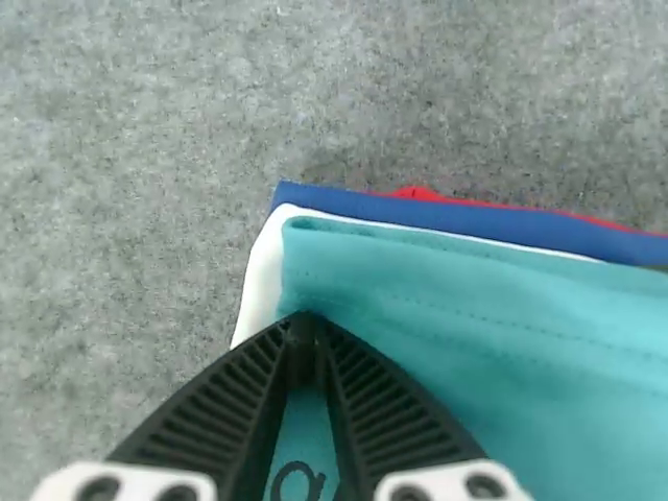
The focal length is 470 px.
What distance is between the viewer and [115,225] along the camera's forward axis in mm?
161

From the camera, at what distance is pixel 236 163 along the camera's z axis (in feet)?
0.549

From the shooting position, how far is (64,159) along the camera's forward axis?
0.532ft

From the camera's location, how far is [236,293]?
6.43 inches

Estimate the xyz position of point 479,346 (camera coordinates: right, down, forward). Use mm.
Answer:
(34, 24, 119)

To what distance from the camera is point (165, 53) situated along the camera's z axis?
0.554 feet

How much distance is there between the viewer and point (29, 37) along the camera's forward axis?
0.543 feet

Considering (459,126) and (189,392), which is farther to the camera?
(459,126)

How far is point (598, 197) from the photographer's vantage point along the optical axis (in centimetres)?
17.7

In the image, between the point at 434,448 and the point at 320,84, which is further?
the point at 320,84

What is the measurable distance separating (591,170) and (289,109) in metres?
0.115

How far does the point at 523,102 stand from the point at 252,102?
101 millimetres

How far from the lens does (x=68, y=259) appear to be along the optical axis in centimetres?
15.9

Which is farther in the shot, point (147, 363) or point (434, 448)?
point (147, 363)

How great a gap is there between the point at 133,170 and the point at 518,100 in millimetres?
142

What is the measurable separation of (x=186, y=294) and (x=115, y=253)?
0.028 metres

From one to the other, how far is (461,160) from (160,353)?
126 mm

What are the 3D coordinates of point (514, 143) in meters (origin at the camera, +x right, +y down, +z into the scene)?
(0.063, -0.040, 0.176)

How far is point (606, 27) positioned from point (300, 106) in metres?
0.124

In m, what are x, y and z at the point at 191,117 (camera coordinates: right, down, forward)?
(-0.054, -0.047, 0.168)

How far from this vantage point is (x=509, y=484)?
2.89 inches
